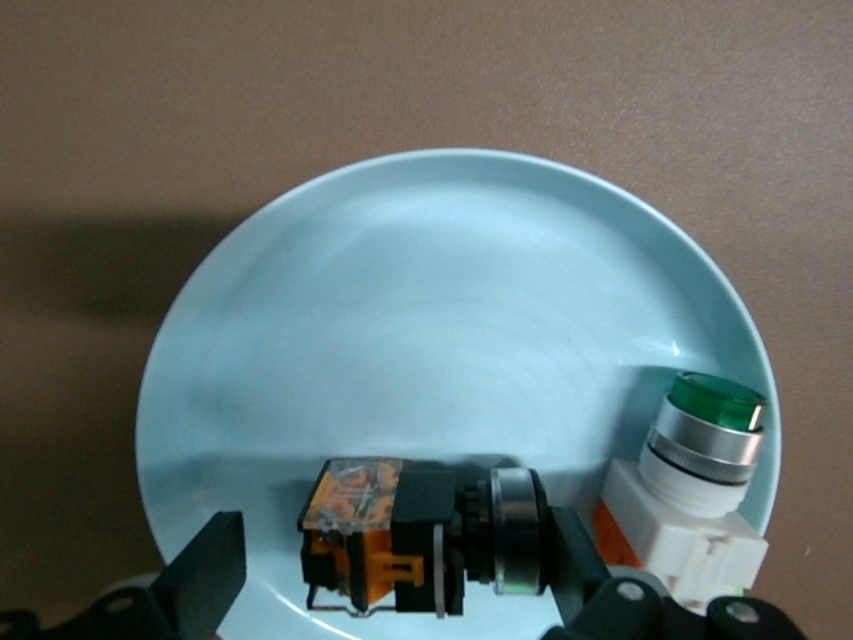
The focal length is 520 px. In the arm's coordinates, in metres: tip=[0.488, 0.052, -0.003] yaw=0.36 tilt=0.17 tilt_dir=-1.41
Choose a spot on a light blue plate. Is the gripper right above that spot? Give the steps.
Light blue plate: pixel (487, 307)
Where the gripper would land: (398, 521)
Offset right in the image ≈ 0.028 m
Offset up in the image ≈ 0.069 m
Image right, in the arm's axes = (cos(yaw), sin(yaw)) = (cos(0.36), sin(0.36)) = (0.936, 0.352)
Image up, in the arm's axes = (-sin(yaw), cos(yaw)) = (-0.352, 0.936)
Move = offset right * image right + offset up * image up = 0.028 * (0.936, 0.352) + 0.069 * (-0.352, 0.936) = (0.002, 0.074) m
Target = tip + move = (0.488, 0.052) + (0.002, 0.074) = (0.490, 0.126) m
Distance to move = sqrt(0.002^2 + 0.074^2) = 0.074 m
Lined up (within 0.02 m)? 0.074 >= 0.02, so no
